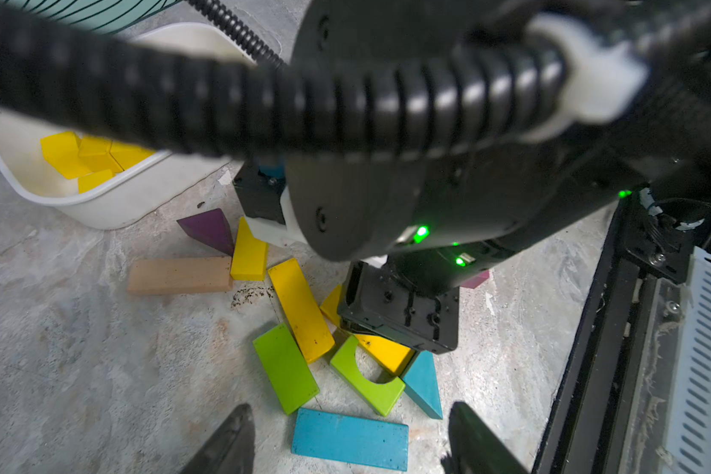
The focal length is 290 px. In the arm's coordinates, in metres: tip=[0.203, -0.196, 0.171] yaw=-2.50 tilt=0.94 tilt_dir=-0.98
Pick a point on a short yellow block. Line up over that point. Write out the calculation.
Short yellow block: pixel (59, 145)
Spot straight below the gripper: (339, 408)
Gap right in the picture ≈ -0.289 m
Gap up in the picture ≈ 0.226 m
Picture right, in the arm's axes = (cos(yaw), sin(yaw)) = (cos(-2.50), sin(-2.50)) = (-0.801, -0.598)
Picture up, in the arm's axes = (-sin(yaw), cos(yaw)) = (0.598, -0.801)
Move = gap right · picture right + gap up · picture up = -0.289 · (-0.801, -0.598) + 0.226 · (0.598, -0.801) = (0.367, -0.008) m
Target = tip + move = (0.203, -0.196) + (0.367, -0.008) = (0.570, -0.204) m
Distance to move = √(0.367² + (-0.008)²) = 0.367 m
Lined up before the move (within 0.02 m)? 0.367 ≥ 0.02, so no
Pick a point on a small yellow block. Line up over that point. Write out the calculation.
Small yellow block: pixel (250, 259)
Spot straight below the gripper: (339, 408)
Gap right in the picture ≈ -0.087 m
Gap up in the picture ≈ 0.120 m
Picture right, in the arm's axes = (cos(yaw), sin(yaw)) = (cos(-2.50), sin(-2.50)) = (-0.801, -0.598)
Picture up, in the arm's axes = (-sin(yaw), cos(yaw)) = (0.598, -0.801)
Move = gap right · picture right + gap up · picture up = -0.087 · (-0.801, -0.598) + 0.120 · (0.598, -0.801) = (0.141, -0.044) m
Target = tip + move = (0.203, -0.196) + (0.141, -0.044) = (0.344, -0.240) m
Distance to move = √(0.141² + (-0.044)²) = 0.148 m
Lined up before the move (within 0.02 m)? 0.148 ≥ 0.02, so no
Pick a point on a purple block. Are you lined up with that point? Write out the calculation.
Purple block: pixel (207, 227)
Spot straight below the gripper: (339, 408)
Gap right in the picture ≈ -0.127 m
Gap up in the picture ≈ 0.144 m
Picture right, in the arm's axes = (cos(yaw), sin(yaw)) = (cos(-2.50), sin(-2.50)) = (-0.801, -0.598)
Picture up, in the arm's axes = (-sin(yaw), cos(yaw)) = (0.598, -0.801)
Move = gap right · picture right + gap up · picture up = -0.127 · (-0.801, -0.598) + 0.144 · (0.598, -0.801) = (0.188, -0.039) m
Target = tip + move = (0.203, -0.196) + (0.188, -0.039) = (0.391, -0.235) m
Distance to move = √(0.188² + (-0.039)²) = 0.192 m
Lined up (within 0.02 m)? 0.192 ≥ 0.02, so no
